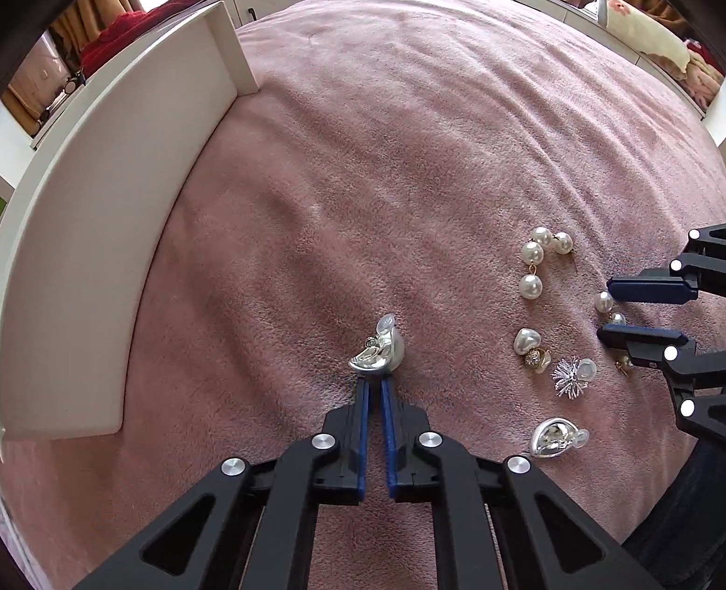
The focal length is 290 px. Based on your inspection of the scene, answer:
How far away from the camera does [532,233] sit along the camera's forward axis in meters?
0.124

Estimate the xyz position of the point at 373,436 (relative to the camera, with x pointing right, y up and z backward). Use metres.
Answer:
(0.004, -0.059, -0.110)

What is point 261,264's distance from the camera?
135 mm

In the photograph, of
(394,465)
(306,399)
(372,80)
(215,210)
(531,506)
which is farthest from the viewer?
(372,80)

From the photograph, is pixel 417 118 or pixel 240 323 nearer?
pixel 240 323

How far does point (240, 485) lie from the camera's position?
0.056 meters

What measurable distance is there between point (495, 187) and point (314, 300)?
113mm

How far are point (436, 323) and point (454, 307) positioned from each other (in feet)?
0.035

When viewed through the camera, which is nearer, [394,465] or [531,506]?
[531,506]

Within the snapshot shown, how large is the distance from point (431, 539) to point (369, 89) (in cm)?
26.9

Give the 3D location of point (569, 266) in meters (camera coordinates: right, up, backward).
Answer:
(0.108, 0.017, -0.122)

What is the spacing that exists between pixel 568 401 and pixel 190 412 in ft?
0.604

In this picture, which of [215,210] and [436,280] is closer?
[436,280]

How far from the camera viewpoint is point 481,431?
0.340ft

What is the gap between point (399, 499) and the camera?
64 millimetres

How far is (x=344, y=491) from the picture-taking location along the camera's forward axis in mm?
61

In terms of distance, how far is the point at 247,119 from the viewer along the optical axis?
175 millimetres

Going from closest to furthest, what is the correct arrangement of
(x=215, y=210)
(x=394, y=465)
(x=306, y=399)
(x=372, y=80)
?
(x=394, y=465) → (x=306, y=399) → (x=215, y=210) → (x=372, y=80)

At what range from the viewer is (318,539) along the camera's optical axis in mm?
92

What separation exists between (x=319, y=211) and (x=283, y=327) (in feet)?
0.201

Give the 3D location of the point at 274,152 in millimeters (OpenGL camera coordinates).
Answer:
(-56, 91, -159)

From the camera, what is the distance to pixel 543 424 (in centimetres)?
9.9

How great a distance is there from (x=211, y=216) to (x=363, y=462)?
0.492 ft
